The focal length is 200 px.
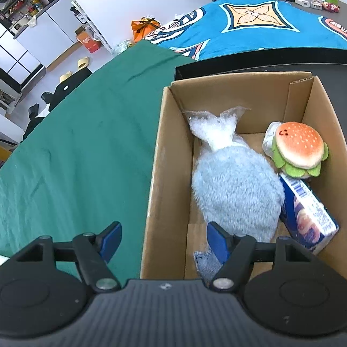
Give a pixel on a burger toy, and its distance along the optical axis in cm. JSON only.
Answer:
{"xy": [297, 149], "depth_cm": 13.5}

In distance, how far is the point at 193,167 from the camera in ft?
0.77

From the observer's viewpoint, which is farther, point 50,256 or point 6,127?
point 6,127

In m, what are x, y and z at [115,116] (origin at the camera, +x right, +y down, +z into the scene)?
(-0.109, -0.108, 0.358)

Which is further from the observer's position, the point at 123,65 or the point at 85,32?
the point at 85,32

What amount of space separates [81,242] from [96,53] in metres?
1.98

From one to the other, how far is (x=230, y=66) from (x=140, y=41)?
0.31 metres

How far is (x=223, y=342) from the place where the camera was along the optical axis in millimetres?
34

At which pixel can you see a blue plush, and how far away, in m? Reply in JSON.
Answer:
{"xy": [234, 187], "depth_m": 0.141}

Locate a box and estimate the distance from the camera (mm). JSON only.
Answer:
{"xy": [331, 113], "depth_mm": 116}

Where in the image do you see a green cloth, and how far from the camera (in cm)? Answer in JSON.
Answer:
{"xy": [73, 160], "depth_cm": 35.8}

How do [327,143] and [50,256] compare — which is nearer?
[50,256]

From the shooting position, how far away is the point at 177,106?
0.20 meters

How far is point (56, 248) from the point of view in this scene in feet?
0.26

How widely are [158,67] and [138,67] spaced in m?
0.06

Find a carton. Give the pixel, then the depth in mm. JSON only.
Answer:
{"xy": [309, 213], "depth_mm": 122}

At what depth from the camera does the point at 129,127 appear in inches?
13.03

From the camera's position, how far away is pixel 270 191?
0.13m

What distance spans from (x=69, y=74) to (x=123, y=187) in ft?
5.80

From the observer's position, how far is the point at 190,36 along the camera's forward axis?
38.4 cm

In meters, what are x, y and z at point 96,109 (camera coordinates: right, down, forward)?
(-0.165, -0.141, 0.396)

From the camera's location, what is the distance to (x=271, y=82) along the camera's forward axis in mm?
156
